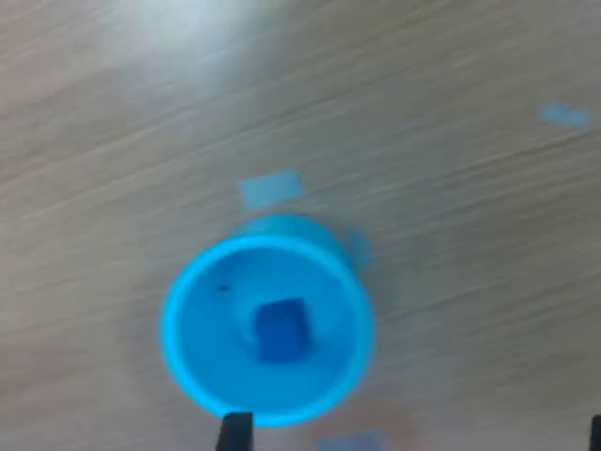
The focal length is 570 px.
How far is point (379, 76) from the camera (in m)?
0.30
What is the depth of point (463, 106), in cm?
30.6
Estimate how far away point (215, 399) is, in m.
0.29
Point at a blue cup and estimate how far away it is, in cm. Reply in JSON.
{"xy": [211, 282], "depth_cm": 32.1}
